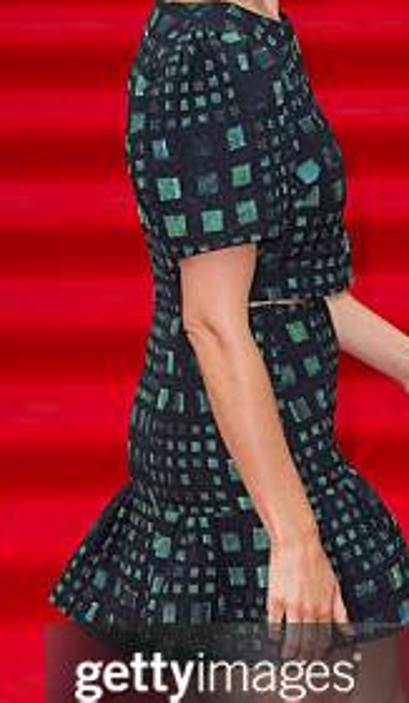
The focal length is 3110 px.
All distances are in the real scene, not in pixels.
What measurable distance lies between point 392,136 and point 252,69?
15.3ft

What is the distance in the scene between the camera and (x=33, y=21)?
9.24 m

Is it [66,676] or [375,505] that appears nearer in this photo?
[375,505]

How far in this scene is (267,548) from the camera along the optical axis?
435cm

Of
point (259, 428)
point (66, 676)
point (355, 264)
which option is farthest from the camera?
point (355, 264)

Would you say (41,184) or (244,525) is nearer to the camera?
(244,525)

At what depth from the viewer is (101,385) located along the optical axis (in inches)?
318

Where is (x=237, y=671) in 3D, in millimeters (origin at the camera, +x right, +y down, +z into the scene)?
(46, 447, 4336)

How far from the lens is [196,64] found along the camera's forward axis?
4197mm

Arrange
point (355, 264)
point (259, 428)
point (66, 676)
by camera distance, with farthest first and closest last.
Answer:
1. point (355, 264)
2. point (66, 676)
3. point (259, 428)

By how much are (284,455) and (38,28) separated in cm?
513

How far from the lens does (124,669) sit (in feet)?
18.3

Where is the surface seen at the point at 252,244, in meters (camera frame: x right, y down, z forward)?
(0.06, -0.14, 4.20)

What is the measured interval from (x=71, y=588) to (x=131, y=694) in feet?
6.76

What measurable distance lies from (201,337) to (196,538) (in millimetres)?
327

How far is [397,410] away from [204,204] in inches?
150

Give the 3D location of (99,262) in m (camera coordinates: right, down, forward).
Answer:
(-0.29, -0.24, 8.44)

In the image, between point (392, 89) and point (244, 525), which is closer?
point (244, 525)

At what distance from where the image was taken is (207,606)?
434 centimetres

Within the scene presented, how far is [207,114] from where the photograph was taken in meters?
4.18

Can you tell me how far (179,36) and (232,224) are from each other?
0.27m

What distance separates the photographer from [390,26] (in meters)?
9.25

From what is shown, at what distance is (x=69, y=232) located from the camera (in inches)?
332
